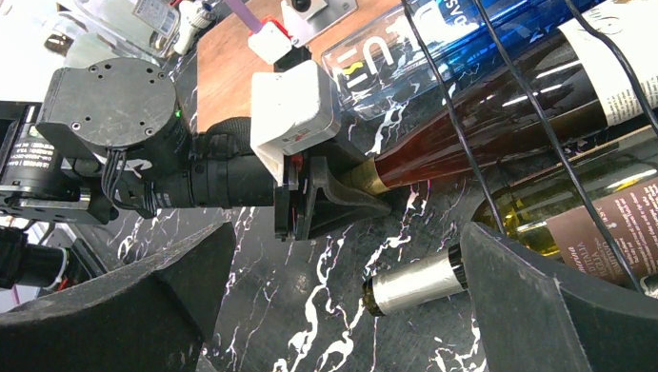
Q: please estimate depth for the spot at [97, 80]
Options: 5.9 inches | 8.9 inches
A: 8.9 inches
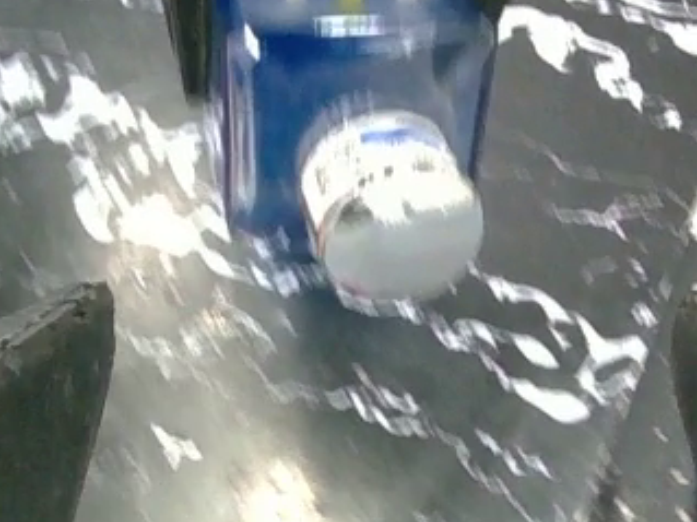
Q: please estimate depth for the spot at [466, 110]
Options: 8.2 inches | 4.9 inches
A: 8.2 inches
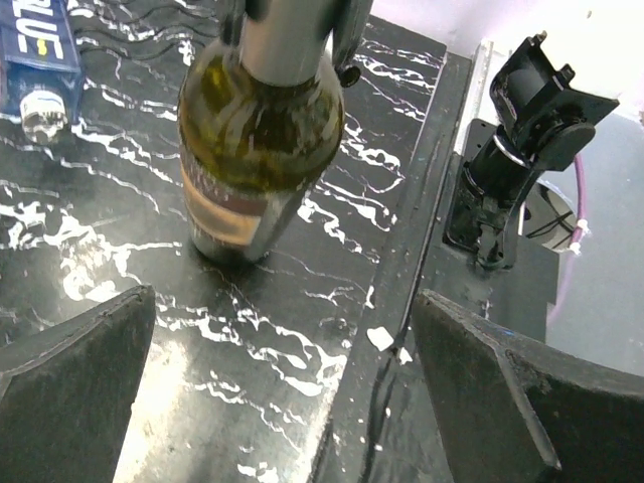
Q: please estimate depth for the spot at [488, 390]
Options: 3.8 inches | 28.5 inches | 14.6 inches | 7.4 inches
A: 3.8 inches
